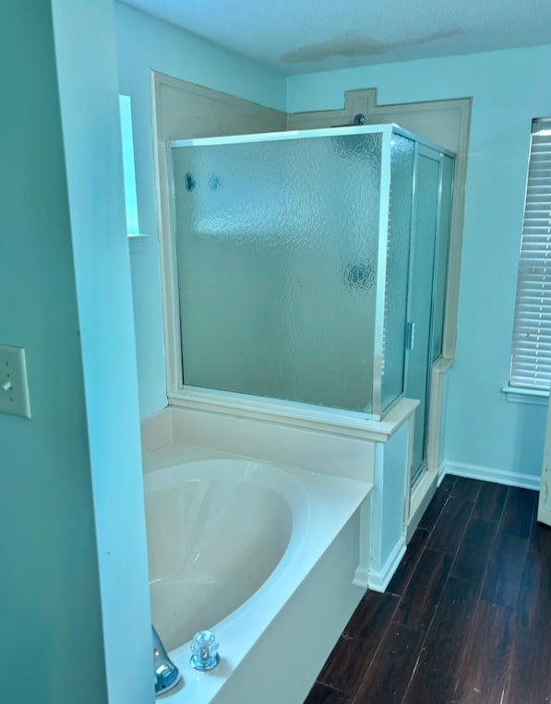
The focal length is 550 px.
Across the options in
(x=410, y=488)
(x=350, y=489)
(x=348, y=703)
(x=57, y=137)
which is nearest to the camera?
(x=57, y=137)

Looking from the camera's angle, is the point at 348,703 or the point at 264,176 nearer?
the point at 348,703

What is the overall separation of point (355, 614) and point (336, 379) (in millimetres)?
923

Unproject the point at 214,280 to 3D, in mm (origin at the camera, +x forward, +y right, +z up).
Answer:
(2501, -275, 325)

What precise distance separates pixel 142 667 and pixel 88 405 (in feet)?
1.70

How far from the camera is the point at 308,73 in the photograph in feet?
10.0

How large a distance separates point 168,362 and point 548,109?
2.19m

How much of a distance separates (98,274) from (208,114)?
6.36 ft

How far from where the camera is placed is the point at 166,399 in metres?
2.58

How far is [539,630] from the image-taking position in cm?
204

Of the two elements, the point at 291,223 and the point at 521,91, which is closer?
the point at 291,223

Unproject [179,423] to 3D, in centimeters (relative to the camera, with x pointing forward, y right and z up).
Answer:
(261, -45, -34)

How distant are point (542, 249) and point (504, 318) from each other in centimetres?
40

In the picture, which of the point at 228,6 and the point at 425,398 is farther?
the point at 425,398

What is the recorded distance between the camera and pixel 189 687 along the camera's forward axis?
4.17 ft

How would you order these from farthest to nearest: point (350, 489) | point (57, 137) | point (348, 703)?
point (350, 489), point (348, 703), point (57, 137)

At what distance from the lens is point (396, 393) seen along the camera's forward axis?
2.43 metres

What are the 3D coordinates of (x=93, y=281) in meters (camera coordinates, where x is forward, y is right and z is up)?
(0.79, -0.26, 0.10)

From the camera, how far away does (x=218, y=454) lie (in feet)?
8.18

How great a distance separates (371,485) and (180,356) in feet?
3.43

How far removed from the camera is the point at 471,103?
2.82 m

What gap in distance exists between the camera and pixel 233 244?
2.44 metres

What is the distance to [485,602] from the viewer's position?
2193 mm
